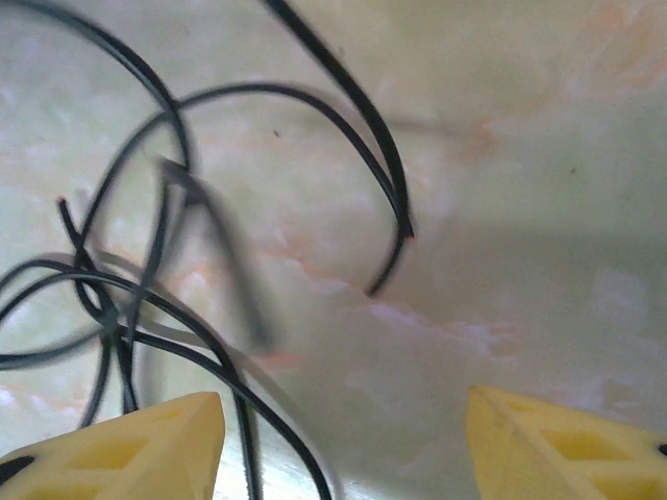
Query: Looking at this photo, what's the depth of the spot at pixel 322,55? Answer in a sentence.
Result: The camera is 0.137 meters from the spot at pixel 322,55.
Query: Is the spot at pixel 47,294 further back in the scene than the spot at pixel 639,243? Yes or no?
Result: Yes
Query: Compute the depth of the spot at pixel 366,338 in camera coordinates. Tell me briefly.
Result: Around 0.119 meters.
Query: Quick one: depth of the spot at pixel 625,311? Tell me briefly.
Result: 0.103 meters from the camera.
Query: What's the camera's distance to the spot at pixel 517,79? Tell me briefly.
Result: Looks like 0.119 meters.
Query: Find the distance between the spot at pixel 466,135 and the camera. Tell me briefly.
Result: Close to 0.120 meters.
